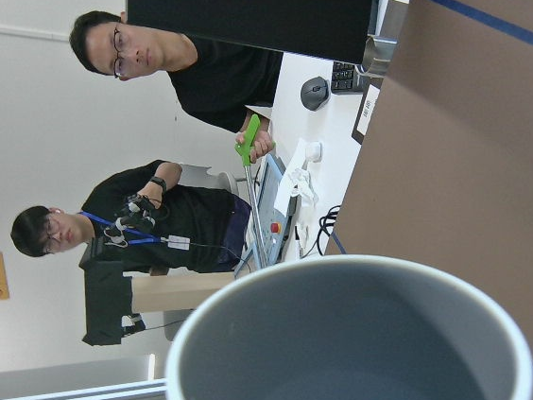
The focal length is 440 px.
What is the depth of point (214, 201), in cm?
186.3
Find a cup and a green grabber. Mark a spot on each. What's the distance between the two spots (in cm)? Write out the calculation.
Cup: at (333, 352), depth ≈ 15.7 cm
Green grabber: at (242, 148), depth ≈ 132.0 cm
Gap across the image ≈ 33.3 cm
Depth gap = 132.0 - 15.7 = 116.3 cm
Distance = √(gap across the image² + depth gap²) = √(33.3² + 116.3²) = 121.0 cm
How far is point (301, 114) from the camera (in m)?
1.145
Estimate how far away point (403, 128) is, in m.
0.591
